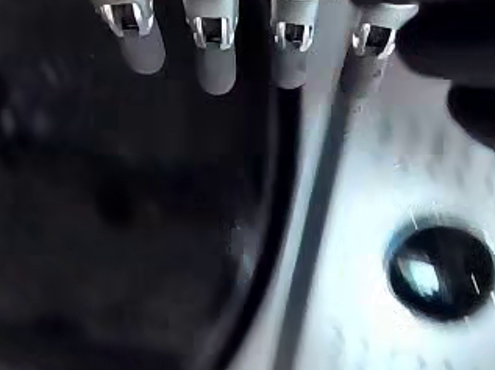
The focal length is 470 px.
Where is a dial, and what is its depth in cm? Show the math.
Position in the image: (441, 270)
Edges: (428, 317), (454, 227)
Apparent span = √((454 − 428)² + (317 − 227)²) = 94 px
Physical span ≈ 3.9 cm
Depth = focal length × physical span ÷ apparent span = 470 × 3.9 ÷ 94 = 19.5 cm
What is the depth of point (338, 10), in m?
0.223
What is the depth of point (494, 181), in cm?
19.3
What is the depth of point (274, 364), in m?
0.221
